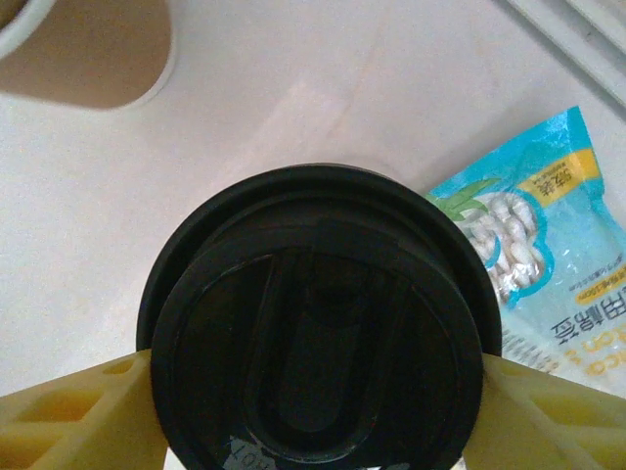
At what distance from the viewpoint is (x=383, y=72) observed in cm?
17.1

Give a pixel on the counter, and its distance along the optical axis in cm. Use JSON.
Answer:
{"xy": [293, 88], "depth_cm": 17.3}

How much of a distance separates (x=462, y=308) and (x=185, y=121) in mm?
151

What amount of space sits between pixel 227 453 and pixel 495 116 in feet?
0.55

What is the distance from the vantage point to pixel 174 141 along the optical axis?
178 mm

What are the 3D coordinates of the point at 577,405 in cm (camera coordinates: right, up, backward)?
(4.9, -3.2, -7.0)

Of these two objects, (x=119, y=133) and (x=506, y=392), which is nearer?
(x=506, y=392)

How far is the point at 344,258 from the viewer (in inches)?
2.85

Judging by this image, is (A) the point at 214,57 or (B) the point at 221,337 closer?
(B) the point at 221,337

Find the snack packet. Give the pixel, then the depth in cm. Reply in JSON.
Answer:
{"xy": [533, 246], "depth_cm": 16.1}

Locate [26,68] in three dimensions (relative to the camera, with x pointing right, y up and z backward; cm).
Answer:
(-7.7, 4.5, -10.3)

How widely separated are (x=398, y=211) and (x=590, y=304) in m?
0.13

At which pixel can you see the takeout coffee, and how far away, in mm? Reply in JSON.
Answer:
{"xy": [318, 334], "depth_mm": 76}

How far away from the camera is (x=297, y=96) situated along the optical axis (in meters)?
0.17

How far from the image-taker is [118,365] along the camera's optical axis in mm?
82

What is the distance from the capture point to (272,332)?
0.07m

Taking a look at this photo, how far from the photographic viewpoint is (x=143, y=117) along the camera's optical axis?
17.7 centimetres

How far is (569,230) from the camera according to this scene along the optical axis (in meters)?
0.16

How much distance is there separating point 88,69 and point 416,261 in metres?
0.12
